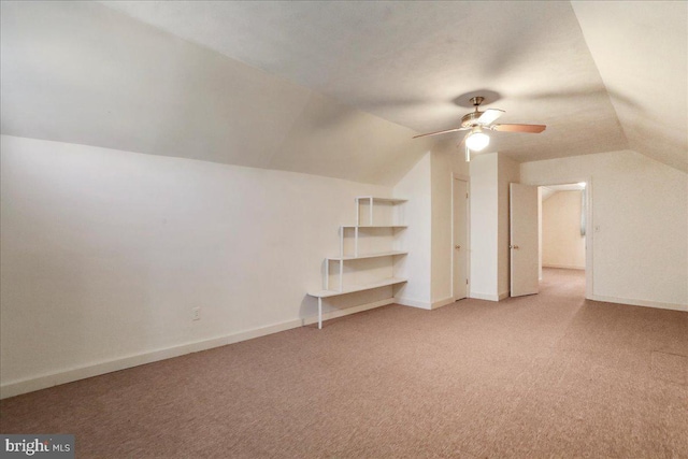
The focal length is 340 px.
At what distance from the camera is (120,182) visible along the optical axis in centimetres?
295

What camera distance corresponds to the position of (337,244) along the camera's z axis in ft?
15.4

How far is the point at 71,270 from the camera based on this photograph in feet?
8.94

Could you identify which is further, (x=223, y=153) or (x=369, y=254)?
(x=369, y=254)

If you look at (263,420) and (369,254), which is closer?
(263,420)

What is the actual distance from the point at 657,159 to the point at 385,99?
4659 millimetres

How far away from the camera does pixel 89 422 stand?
214 cm

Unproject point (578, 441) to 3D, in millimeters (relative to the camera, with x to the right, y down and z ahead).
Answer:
(1358, 1224, 1940)

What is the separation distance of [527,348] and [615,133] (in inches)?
128

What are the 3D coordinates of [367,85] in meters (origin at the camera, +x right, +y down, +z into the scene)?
(0.21, -1.28, 2.99)

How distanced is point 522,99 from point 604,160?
11.3 ft

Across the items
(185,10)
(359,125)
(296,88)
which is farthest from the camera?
(359,125)

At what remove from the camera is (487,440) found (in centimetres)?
195

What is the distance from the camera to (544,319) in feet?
14.7

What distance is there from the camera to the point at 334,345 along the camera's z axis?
11.6 ft

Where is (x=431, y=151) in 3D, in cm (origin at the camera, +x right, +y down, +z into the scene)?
(134, -120, 514)

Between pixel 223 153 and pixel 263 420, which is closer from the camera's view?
pixel 263 420

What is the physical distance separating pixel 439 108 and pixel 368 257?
224cm

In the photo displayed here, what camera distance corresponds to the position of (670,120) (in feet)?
10.0

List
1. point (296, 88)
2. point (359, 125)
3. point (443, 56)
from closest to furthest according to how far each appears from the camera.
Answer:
point (443, 56)
point (296, 88)
point (359, 125)

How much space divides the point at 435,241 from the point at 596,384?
286 cm

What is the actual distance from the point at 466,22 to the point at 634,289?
18.2ft

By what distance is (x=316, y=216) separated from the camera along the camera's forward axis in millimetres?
4418
